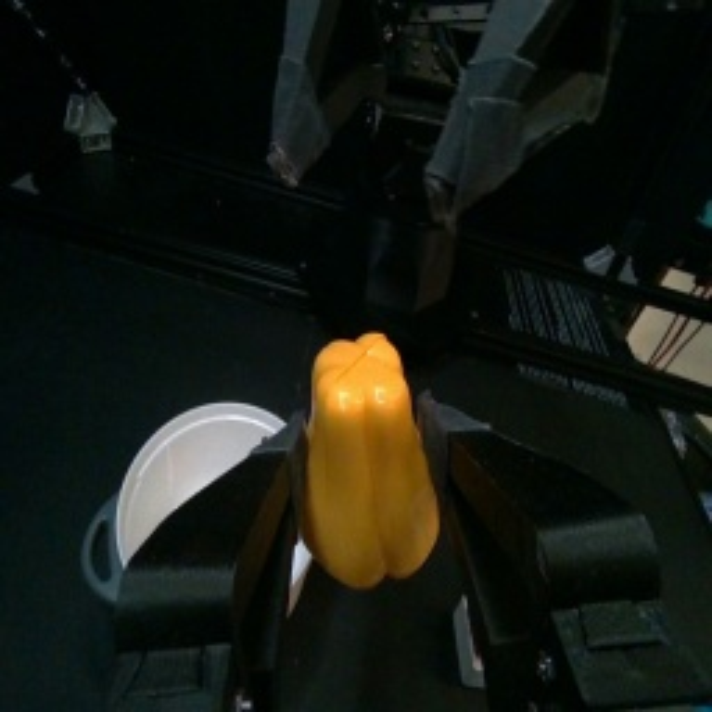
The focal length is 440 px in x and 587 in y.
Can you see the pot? yes
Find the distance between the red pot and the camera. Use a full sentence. I can't spot any red pot.
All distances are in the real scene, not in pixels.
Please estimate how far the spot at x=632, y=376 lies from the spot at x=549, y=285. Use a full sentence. Going straight from the spot at x=632, y=376 to the spot at x=549, y=285 covers 15.2 centimetres.
